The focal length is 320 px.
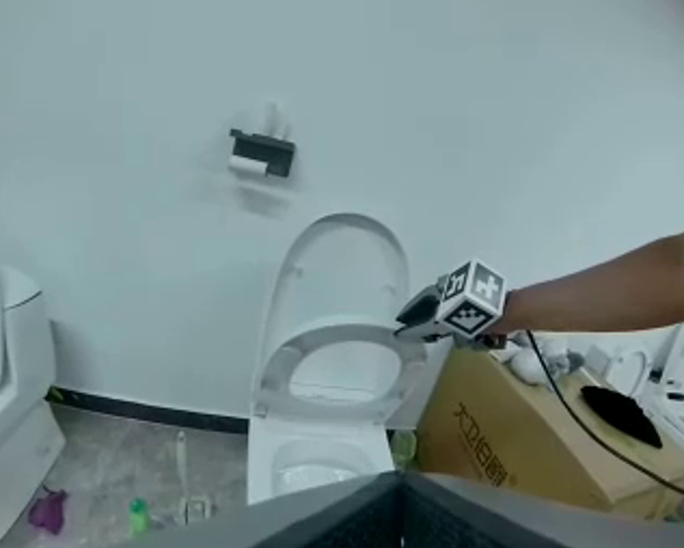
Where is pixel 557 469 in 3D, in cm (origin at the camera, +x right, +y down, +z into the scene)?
(52.8, 48.8, 61.1)

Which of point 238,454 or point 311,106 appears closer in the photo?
point 311,106

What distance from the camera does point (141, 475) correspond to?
1005 mm

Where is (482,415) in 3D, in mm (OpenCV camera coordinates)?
(466, 479, 964)

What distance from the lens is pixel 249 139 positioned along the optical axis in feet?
2.86

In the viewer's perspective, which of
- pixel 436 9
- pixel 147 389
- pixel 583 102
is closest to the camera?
pixel 436 9

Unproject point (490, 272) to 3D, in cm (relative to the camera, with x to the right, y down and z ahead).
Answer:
(20.7, -0.4, 42.4)

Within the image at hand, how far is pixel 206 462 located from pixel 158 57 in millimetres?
1403

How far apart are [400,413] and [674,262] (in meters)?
1.29

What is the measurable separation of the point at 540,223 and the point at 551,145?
0.980 ft

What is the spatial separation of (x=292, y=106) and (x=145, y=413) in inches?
51.23

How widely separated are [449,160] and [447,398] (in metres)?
0.91

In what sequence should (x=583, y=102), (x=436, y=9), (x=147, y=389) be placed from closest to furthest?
1. (x=436, y=9)
2. (x=583, y=102)
3. (x=147, y=389)

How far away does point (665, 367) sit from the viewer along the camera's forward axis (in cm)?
136.3

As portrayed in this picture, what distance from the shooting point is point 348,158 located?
39.22 inches

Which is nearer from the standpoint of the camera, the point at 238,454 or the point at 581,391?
the point at 581,391

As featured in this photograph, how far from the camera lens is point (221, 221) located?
1.03m

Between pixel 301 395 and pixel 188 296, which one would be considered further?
pixel 188 296

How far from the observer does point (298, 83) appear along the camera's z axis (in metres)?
0.92

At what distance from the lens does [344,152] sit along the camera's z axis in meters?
0.99

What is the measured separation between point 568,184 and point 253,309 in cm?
127.3

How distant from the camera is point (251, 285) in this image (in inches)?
43.50

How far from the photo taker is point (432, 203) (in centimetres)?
106.0
